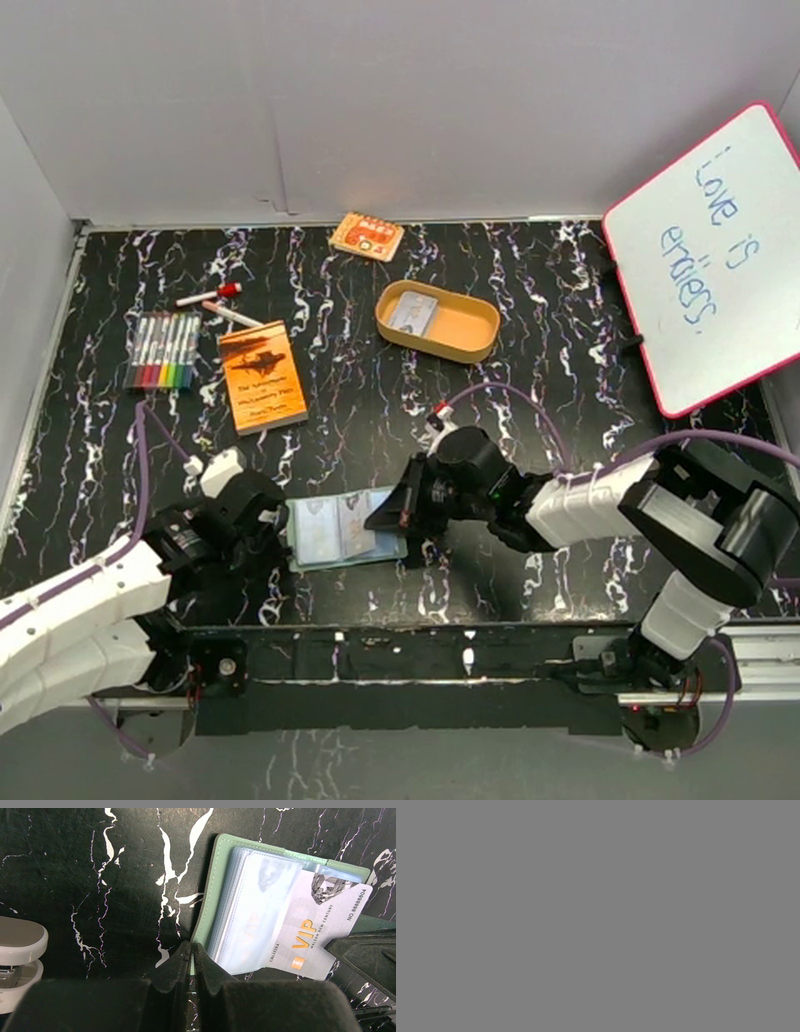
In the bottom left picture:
Query: If you want to line up with the open holder seen at (210, 901), is it a left or a right move?
Result: right
Query: Along the approach axis only, how far from the fingertips to the open holder seen at (210, 901) in millimetres? Leave out the unit.
Result: 17
